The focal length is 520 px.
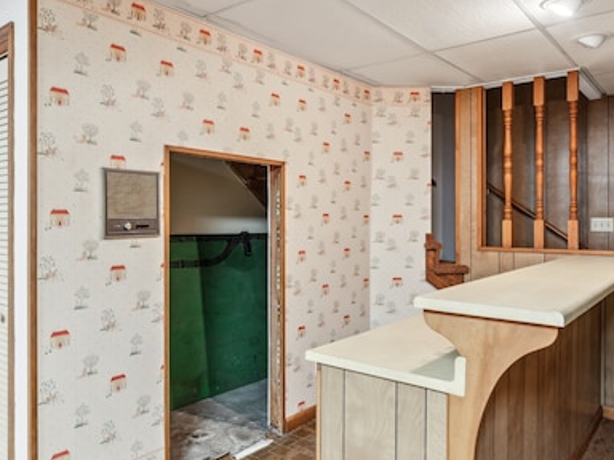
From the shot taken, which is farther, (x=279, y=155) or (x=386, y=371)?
(x=279, y=155)

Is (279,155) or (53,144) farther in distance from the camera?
(279,155)

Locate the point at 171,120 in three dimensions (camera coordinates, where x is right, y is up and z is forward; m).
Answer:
(-0.67, 0.54, 2.53)

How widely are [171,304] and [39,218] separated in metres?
1.71

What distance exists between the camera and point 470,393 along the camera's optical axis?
156 centimetres

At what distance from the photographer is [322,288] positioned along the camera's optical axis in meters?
3.61

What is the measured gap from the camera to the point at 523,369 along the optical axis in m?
2.00

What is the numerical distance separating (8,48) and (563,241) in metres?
4.42

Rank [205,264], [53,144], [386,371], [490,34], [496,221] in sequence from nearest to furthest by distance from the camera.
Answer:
1. [386,371]
2. [53,144]
3. [490,34]
4. [205,264]
5. [496,221]

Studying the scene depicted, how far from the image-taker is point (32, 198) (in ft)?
6.52

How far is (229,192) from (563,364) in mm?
2675

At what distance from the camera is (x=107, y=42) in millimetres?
2230

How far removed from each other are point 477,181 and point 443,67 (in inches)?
36.4

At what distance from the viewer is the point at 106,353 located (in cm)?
226

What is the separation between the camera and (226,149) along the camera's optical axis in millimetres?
2859

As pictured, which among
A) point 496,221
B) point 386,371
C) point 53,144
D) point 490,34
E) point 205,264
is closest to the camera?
point 386,371

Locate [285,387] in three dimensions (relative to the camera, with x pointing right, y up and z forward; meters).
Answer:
(-0.14, -1.00, 3.32)

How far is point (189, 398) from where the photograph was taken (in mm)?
3789

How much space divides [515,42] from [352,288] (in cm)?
193

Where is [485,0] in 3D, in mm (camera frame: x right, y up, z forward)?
(836, 1085, 2517)

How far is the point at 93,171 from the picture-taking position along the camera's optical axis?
86.3 inches

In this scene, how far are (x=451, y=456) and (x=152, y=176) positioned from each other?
1708mm
